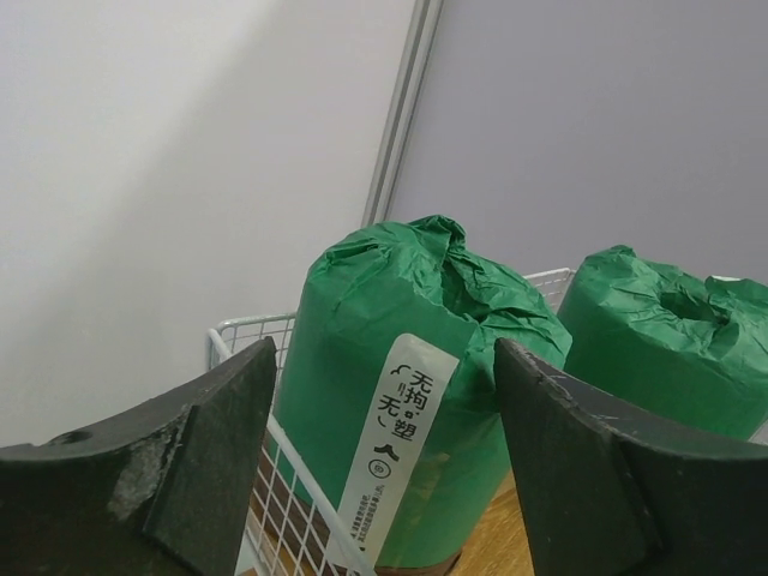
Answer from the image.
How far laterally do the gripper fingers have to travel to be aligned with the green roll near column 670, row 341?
For the green roll near column 670, row 341: 131 millimeters right.
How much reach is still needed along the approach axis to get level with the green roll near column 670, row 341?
36 millimeters forward.
